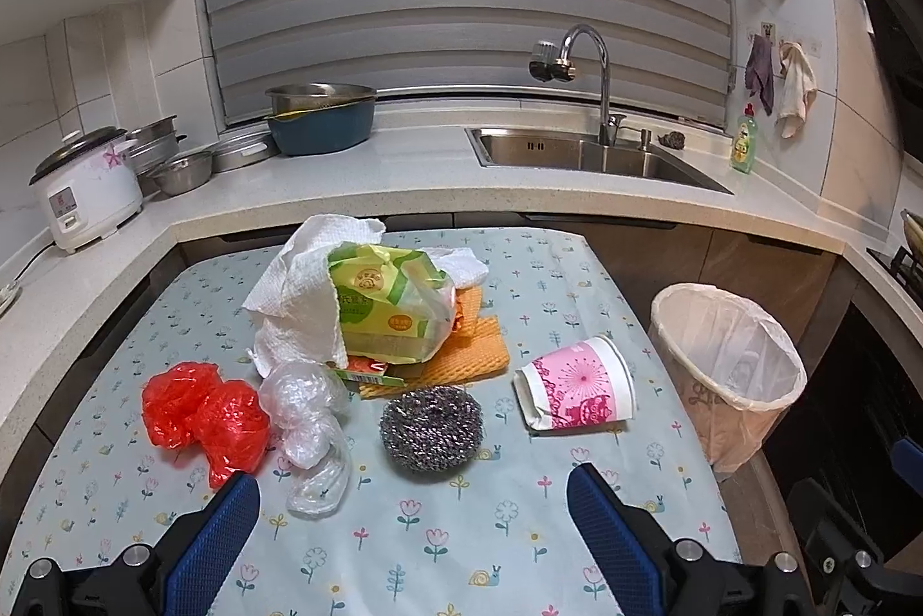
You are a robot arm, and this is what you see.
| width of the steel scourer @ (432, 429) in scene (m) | 0.07 |
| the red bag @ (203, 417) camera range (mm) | 289 |
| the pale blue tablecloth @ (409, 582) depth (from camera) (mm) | 226 |
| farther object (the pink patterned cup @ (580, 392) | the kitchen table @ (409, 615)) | pink patterned cup |
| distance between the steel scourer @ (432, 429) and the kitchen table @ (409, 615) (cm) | 13 |
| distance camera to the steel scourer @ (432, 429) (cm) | 27 |
